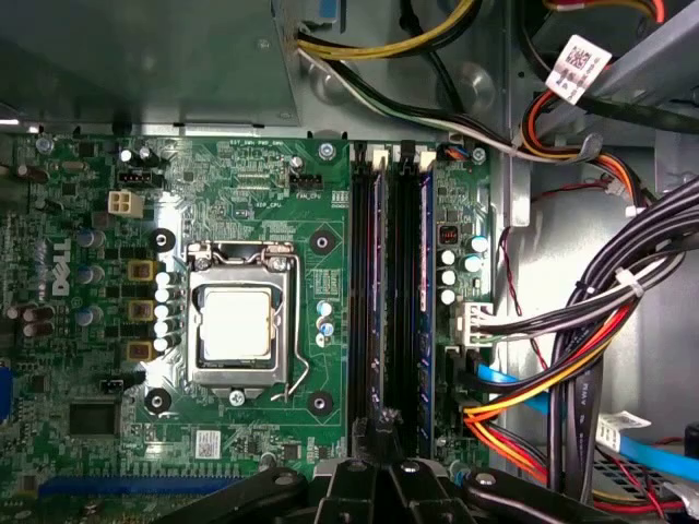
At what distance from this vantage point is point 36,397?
0.651 feet

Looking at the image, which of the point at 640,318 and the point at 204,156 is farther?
the point at 640,318

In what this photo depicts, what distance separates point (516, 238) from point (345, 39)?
134 mm

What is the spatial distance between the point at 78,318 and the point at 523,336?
19.4 cm

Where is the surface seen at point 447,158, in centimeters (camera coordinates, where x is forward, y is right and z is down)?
(20.6, 4.7, -5.2)

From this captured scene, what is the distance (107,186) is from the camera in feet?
0.665

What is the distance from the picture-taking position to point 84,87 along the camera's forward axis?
6.87 inches

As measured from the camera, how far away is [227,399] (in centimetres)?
20.1

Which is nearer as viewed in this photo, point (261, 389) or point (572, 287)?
point (261, 389)

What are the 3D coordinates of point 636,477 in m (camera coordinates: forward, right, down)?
(0.165, 0.111, 0.081)

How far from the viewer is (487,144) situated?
0.208 meters

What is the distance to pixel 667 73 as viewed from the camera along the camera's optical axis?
0.125 m

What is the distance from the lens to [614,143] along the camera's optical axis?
0.214 meters

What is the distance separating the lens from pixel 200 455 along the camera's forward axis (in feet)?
0.655

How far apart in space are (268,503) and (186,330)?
0.117 meters

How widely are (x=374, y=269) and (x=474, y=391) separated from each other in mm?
69

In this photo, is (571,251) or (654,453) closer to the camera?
(654,453)
